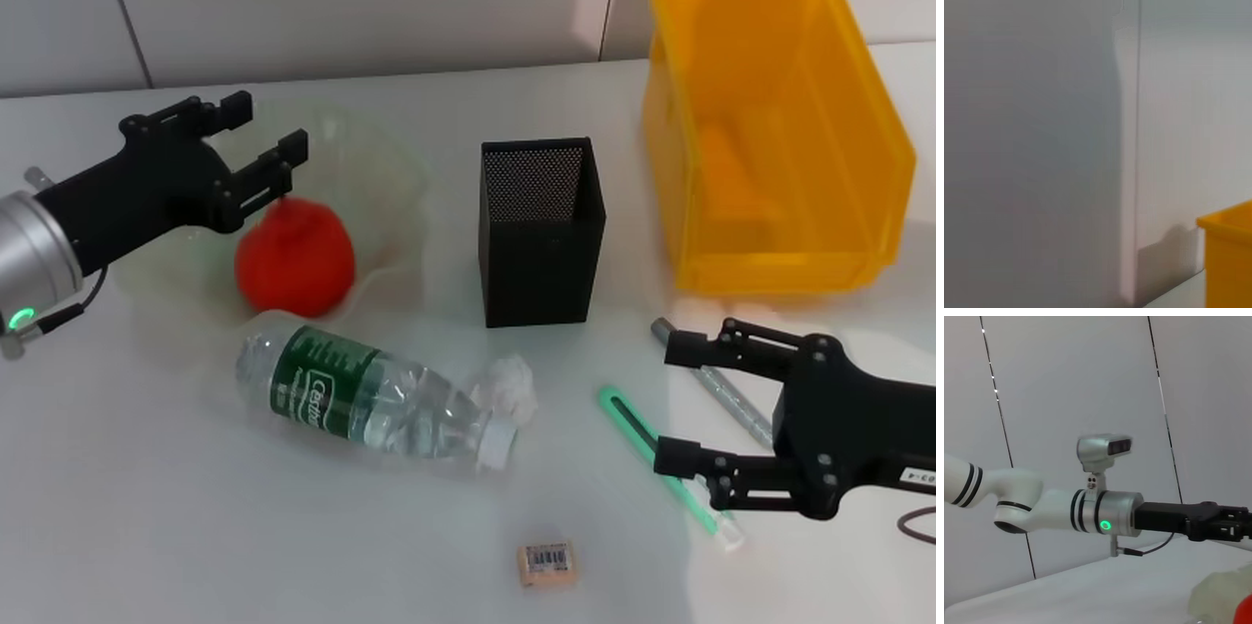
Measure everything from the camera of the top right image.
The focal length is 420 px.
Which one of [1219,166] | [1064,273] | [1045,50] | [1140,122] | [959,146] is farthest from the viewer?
[1219,166]

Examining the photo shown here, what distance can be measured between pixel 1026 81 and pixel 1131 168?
17.8 cm

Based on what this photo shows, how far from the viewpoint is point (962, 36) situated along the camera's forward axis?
1.140 ft

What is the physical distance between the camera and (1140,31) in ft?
1.62

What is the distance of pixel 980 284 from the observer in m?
0.39

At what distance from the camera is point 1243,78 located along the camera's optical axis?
0.67m

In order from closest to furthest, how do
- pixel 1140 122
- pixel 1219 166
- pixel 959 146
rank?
pixel 959 146 → pixel 1140 122 → pixel 1219 166

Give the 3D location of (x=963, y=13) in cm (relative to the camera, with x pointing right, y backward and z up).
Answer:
(-10.8, -34.6, 11.3)

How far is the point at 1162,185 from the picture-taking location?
21.95 inches

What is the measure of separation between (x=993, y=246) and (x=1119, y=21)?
27.0 centimetres

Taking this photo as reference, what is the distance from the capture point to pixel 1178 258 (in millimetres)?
603

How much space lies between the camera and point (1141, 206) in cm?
53.3

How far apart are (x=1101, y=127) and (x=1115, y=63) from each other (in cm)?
7.2

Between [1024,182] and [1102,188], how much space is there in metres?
0.11

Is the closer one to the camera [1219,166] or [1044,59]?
[1044,59]

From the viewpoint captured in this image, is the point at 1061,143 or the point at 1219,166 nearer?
the point at 1061,143

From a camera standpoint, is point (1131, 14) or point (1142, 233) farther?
point (1142, 233)

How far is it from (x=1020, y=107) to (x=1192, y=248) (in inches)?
14.25

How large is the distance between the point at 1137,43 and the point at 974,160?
0.24 m

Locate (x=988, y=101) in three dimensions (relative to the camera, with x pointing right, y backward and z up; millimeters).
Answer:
(-95, -370, 46)

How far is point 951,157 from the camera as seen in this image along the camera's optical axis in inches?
13.90

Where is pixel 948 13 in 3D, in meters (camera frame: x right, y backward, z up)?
(-0.117, -0.338, 0.111)

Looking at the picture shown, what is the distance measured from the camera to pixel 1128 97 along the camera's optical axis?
49.3 centimetres
